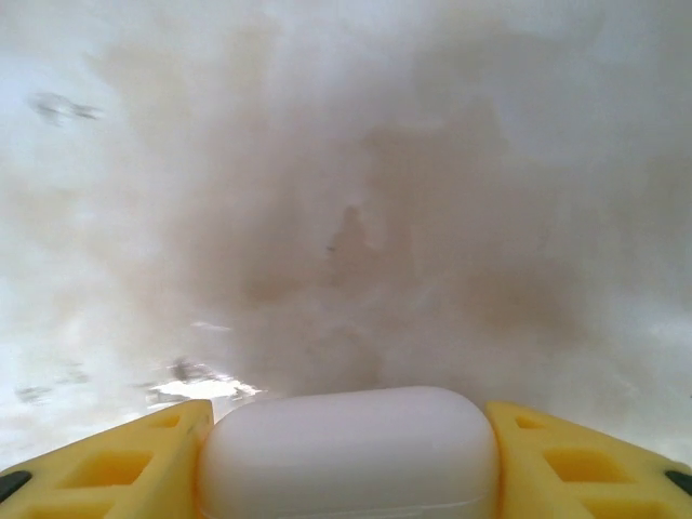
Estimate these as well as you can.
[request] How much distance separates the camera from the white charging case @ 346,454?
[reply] I'd estimate 75 millimetres.
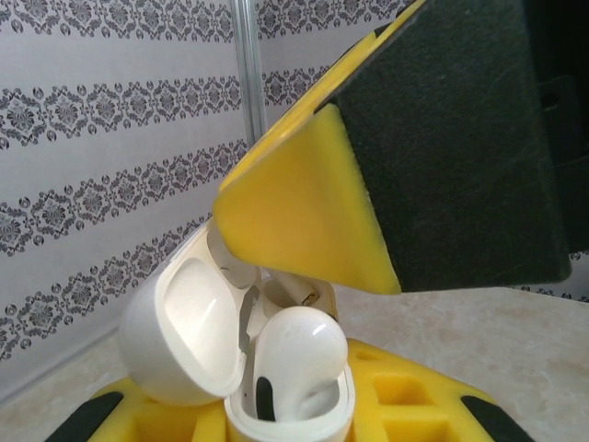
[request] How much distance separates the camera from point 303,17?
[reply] I'd estimate 698 millimetres.
